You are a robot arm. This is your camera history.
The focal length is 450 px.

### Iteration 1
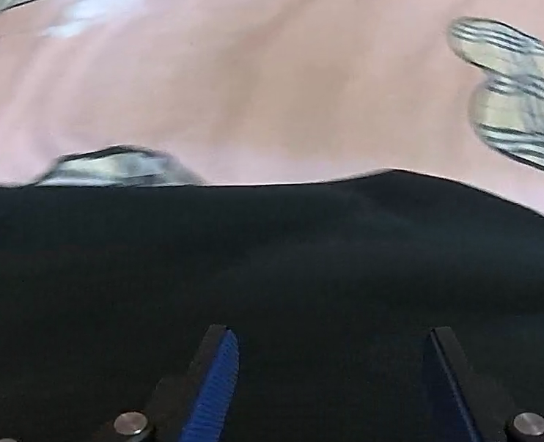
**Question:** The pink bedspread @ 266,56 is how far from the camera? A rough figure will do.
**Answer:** 0.34 m


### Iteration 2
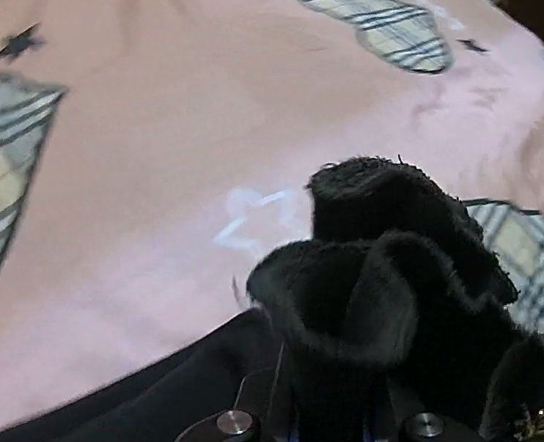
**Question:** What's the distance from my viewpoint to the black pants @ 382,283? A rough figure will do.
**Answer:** 0.09 m

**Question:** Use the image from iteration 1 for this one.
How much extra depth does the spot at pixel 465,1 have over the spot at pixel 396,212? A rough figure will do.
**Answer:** 0.18 m

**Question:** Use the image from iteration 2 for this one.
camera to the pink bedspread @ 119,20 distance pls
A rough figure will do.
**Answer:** 0.35 m

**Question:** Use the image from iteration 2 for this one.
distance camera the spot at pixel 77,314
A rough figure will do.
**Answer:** 0.22 m

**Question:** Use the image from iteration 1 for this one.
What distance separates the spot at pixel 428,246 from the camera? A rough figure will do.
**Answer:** 0.23 m

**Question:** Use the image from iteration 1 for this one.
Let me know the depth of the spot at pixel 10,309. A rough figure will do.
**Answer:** 0.19 m

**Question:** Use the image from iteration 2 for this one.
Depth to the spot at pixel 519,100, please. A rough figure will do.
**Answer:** 0.50 m

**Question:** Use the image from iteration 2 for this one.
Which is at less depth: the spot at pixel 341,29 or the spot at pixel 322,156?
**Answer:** the spot at pixel 322,156

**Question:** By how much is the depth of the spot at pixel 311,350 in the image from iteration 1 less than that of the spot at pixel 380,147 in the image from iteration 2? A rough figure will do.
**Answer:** 0.17 m

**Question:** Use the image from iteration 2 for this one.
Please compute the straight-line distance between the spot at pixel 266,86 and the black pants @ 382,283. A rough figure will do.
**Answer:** 0.30 m

